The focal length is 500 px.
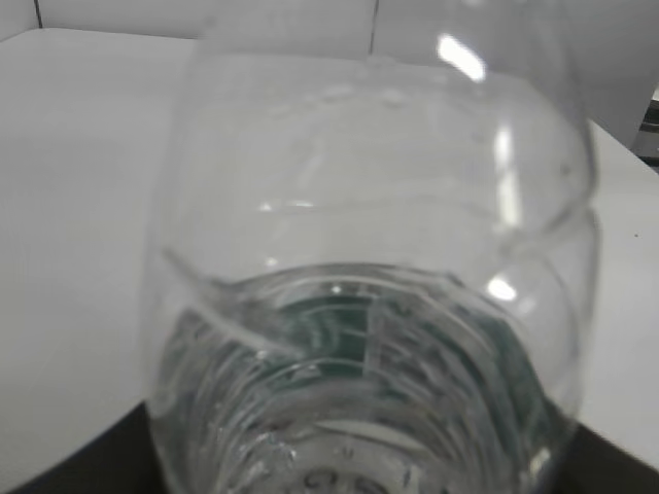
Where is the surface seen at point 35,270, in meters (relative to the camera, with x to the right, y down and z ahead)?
(-0.134, 0.018, 0.234)

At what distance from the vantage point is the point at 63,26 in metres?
0.59

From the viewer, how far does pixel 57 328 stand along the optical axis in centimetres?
20.5

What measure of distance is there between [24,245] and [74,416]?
113 mm

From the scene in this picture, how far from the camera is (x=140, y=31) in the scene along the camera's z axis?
59.1 centimetres

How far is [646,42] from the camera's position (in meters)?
0.52

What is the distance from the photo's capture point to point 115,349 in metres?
0.20

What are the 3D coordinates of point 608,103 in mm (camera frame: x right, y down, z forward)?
(307, -140, 564)

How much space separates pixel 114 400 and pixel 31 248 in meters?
0.11

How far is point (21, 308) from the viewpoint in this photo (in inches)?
8.40

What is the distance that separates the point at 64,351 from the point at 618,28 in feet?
1.85

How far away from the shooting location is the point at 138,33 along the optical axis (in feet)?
1.95

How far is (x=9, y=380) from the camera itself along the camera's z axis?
183 millimetres

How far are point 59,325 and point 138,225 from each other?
0.248 ft

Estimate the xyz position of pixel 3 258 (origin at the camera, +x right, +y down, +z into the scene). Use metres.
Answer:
(-0.153, 0.013, 0.239)

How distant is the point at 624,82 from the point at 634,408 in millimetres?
465

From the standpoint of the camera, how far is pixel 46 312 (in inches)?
8.37

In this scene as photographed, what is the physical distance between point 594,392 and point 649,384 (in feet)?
0.08
